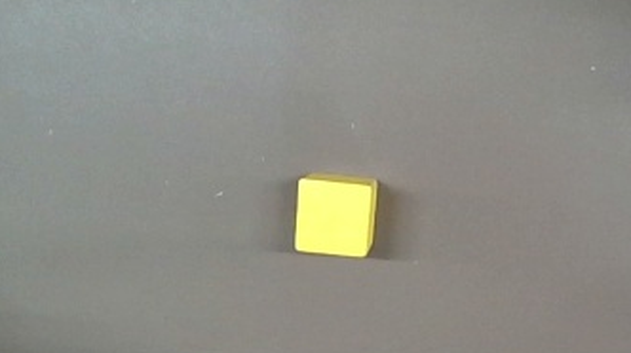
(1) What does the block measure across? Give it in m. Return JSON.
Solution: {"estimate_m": 0.056}
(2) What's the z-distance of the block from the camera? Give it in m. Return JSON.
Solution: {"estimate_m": 0.495}
